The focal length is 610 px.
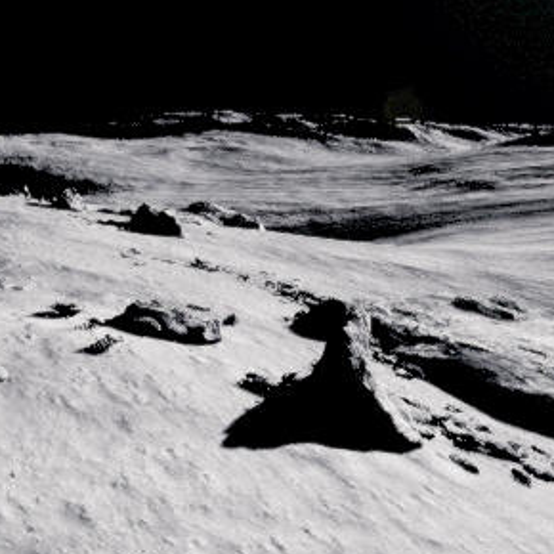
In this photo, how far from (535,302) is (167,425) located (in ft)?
153

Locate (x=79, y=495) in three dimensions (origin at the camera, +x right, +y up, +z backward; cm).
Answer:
(-314, -345, -1073)

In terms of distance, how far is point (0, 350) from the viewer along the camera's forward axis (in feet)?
52.4

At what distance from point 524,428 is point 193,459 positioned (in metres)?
15.7

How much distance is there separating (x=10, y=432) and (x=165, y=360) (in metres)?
5.71

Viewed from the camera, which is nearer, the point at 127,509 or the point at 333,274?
the point at 127,509

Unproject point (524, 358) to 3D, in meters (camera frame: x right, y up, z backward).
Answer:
(11.63, -3.72, -28.42)

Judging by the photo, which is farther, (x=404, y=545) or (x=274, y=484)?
(x=274, y=484)

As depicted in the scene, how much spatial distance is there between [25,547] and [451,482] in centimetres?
965

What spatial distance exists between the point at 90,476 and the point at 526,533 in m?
9.02

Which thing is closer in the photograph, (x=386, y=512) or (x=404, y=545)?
(x=404, y=545)

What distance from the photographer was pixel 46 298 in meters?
25.8

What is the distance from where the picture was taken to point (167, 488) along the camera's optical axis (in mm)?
11560

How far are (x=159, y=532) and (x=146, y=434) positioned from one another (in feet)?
9.80

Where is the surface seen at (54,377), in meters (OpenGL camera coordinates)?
(-4.94, -2.16, -14.65)

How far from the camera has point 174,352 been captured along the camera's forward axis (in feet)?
59.9

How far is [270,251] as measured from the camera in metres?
61.9

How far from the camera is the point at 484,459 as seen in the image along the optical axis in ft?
58.3

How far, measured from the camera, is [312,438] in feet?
49.5

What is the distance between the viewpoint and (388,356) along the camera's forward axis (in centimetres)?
2935

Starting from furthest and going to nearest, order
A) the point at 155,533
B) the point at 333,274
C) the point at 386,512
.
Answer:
the point at 333,274 → the point at 386,512 → the point at 155,533

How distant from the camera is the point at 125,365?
16.2 metres

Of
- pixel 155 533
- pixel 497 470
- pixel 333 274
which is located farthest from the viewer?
pixel 333 274
